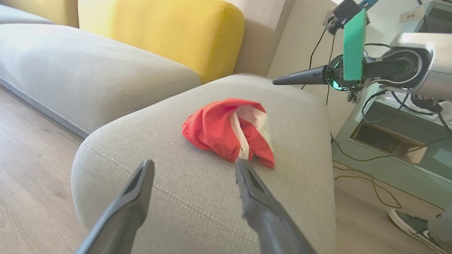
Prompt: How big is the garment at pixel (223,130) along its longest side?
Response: approx. 16.6 cm

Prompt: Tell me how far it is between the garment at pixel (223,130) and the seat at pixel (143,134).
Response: approx. 17.5 cm

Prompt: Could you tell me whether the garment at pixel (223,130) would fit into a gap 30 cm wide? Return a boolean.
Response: true

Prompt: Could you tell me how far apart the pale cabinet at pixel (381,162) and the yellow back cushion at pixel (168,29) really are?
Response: approx. 143.0 cm

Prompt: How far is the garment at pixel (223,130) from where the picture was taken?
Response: approx. 37.7 cm

